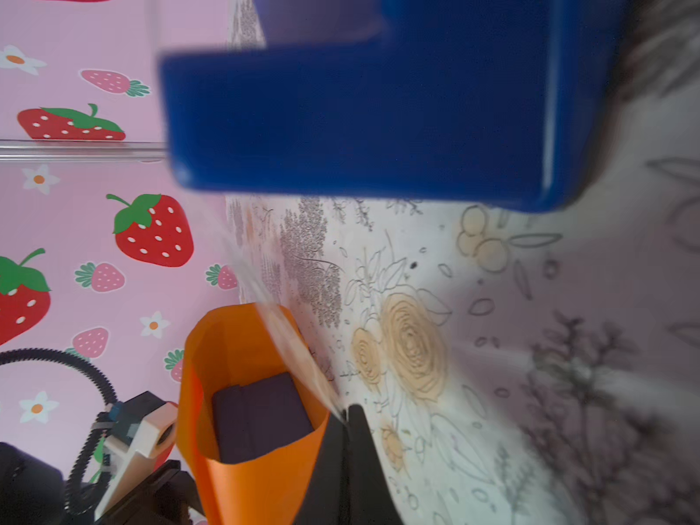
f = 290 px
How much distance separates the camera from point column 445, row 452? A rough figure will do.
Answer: 104 mm.
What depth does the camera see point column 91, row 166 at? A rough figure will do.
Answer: 701 mm.
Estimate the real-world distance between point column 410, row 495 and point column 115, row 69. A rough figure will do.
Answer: 671 mm.
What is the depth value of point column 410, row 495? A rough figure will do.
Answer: 130 mm.
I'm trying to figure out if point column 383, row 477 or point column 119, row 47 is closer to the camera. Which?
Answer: Point column 383, row 477.
